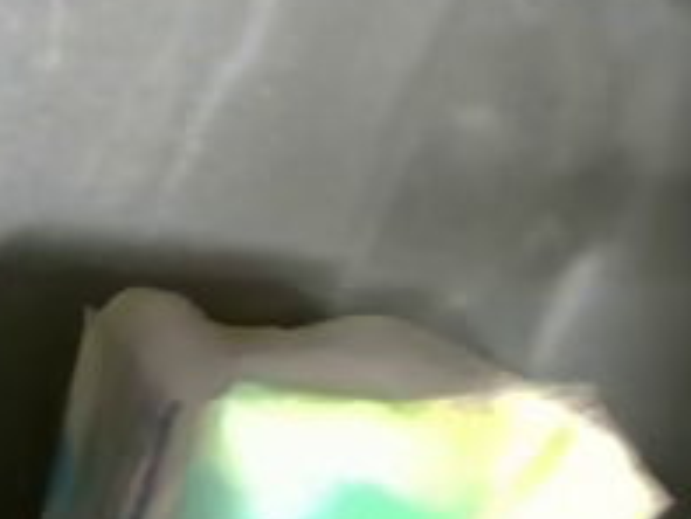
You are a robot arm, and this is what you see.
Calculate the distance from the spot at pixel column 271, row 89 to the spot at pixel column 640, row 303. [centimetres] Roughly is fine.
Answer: about 4 cm
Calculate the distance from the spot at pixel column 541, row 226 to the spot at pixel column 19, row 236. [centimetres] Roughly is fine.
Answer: about 5 cm
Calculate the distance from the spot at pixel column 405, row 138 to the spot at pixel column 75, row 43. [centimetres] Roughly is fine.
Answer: about 3 cm
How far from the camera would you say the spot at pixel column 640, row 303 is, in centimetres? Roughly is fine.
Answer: about 12 cm
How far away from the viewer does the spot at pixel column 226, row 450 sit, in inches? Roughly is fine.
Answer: about 3 in
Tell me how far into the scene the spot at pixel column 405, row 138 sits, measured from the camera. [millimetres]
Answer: about 103 mm
